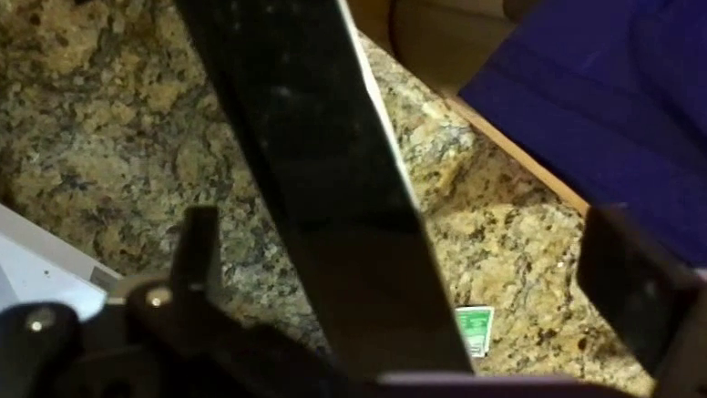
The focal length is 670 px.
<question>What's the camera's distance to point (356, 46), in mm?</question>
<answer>129</answer>
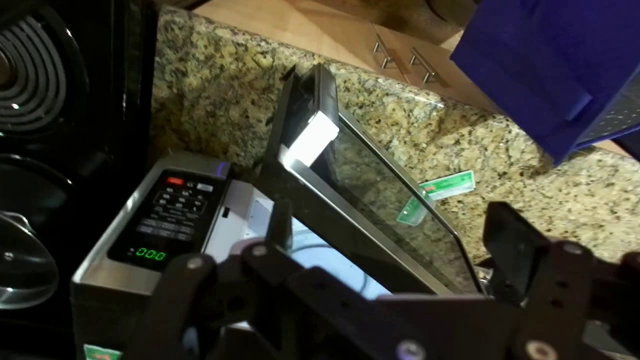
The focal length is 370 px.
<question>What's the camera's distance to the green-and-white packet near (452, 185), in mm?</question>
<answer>634</answer>
